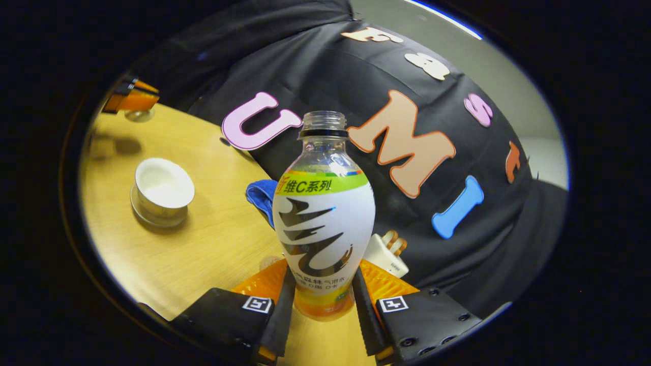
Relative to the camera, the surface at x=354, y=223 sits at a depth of 3 inches.
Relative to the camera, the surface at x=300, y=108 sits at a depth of 23 inches.
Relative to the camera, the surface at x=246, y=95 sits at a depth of 23 inches.
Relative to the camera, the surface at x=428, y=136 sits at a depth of 21 inches.
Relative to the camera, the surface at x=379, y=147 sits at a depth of 22 inches.
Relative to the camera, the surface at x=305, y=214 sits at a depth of 3 inches.
